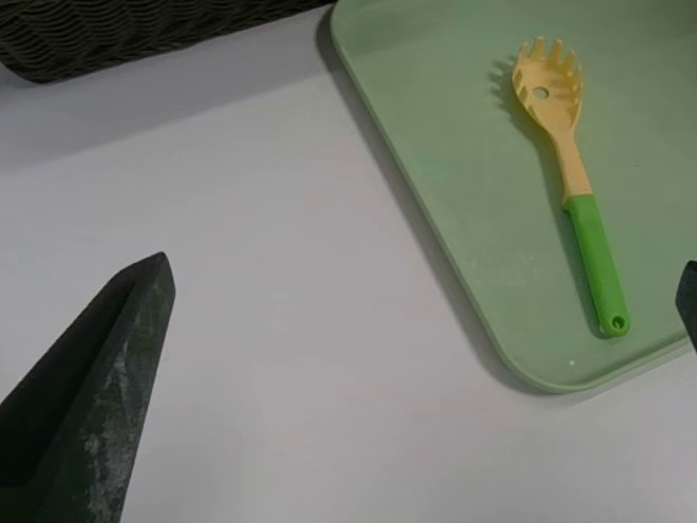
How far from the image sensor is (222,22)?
15.64 inches

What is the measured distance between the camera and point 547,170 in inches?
14.73

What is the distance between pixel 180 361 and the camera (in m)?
0.323

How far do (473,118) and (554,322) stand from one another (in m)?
0.127

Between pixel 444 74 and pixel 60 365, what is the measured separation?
343 mm

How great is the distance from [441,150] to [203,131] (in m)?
0.131

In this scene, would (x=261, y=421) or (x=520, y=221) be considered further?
(x=520, y=221)

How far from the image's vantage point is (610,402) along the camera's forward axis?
1.050 feet

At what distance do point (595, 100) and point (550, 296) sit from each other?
131mm

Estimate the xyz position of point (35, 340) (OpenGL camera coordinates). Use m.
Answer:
(-0.148, -0.038, -0.325)

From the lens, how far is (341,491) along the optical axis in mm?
298

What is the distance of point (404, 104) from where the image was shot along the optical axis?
390mm

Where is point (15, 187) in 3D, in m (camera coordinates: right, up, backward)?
(-0.173, 0.038, -0.361)

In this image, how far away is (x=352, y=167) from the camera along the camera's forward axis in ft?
1.226

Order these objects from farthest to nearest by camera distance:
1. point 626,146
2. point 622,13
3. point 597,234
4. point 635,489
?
point 622,13 → point 626,146 → point 597,234 → point 635,489

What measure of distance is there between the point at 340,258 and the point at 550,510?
0.157 m

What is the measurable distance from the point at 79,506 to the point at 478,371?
262 mm

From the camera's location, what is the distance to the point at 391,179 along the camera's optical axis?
372 mm

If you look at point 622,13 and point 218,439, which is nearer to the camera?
point 218,439

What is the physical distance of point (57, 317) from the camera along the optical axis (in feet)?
1.085

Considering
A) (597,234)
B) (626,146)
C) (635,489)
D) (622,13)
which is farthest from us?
(622,13)

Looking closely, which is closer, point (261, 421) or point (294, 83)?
point (261, 421)

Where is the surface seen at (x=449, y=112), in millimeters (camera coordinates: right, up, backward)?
(58, 84, -389)
